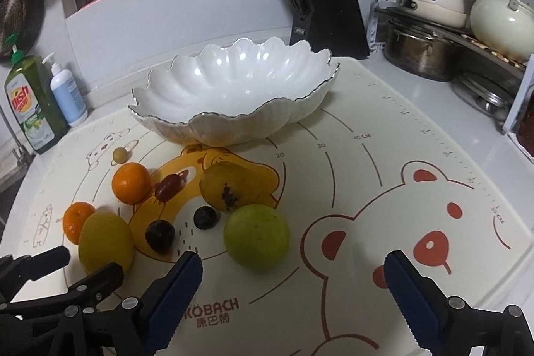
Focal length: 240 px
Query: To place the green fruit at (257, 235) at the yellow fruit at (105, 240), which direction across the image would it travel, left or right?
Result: Left.
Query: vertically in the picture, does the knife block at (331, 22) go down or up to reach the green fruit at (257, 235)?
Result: Down.
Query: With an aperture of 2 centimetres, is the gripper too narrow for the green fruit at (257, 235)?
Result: Yes.
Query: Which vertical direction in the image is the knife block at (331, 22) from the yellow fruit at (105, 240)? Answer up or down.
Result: Up.
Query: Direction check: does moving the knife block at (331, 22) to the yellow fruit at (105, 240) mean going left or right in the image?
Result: Left.
